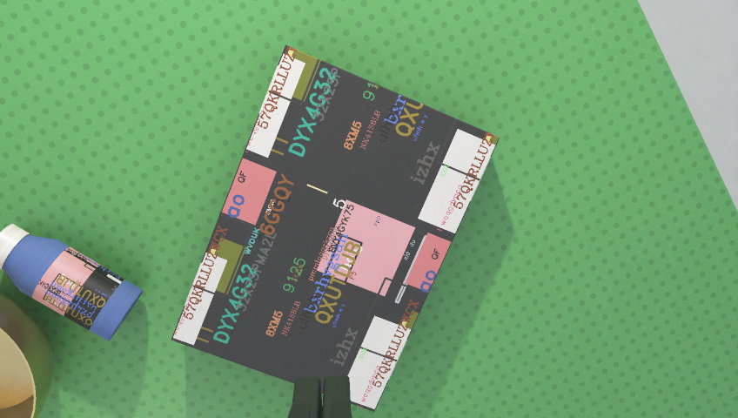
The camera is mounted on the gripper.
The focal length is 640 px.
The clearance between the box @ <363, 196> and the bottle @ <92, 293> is 33 mm.
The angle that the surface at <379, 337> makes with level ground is 0°.
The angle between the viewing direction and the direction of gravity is 13°.
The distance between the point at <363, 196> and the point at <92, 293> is 197 mm.
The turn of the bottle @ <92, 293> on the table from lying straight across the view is 34°.
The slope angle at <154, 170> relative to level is 0°.
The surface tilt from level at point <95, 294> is 31°.
